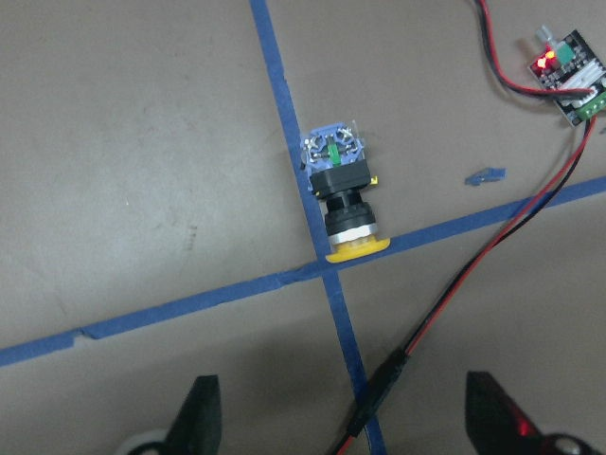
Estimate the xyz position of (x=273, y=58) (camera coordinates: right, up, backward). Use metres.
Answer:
(-0.020, 0.106, -0.272)

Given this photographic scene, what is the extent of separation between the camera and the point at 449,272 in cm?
28.1

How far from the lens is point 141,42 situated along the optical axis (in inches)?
10.46

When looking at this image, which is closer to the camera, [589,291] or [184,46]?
[184,46]

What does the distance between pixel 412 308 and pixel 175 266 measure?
15.0 centimetres

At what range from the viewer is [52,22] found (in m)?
0.262

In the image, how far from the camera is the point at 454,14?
280 mm

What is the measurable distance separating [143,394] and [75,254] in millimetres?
95

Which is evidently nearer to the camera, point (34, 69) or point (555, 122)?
point (34, 69)

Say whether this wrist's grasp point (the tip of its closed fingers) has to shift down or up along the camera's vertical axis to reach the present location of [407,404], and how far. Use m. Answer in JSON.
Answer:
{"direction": "down", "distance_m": 0.054}

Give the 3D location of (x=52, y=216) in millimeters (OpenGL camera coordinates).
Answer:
(-152, 8, -263)

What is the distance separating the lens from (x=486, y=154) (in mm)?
283

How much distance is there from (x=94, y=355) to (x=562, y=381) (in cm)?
29.9

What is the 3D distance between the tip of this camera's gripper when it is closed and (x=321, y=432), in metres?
0.136

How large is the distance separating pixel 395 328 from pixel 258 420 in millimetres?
103

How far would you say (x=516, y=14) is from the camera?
283mm

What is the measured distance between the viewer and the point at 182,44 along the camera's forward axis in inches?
10.53

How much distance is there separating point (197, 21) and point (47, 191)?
137mm

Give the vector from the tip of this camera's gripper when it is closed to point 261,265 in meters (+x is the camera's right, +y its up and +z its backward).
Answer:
(-0.040, 0.035, -0.112)

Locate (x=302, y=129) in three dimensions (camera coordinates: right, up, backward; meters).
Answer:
(-0.002, 0.062, -0.274)

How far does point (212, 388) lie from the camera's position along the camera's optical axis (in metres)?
0.138

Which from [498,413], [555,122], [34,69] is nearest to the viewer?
[498,413]

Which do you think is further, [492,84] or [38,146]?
[492,84]

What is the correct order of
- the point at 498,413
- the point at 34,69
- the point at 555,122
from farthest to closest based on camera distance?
the point at 555,122
the point at 34,69
the point at 498,413

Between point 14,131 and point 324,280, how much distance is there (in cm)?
20.7

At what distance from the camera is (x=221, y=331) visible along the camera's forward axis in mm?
271

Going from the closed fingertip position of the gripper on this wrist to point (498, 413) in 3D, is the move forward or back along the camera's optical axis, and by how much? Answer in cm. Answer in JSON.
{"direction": "back", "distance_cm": 3.9}
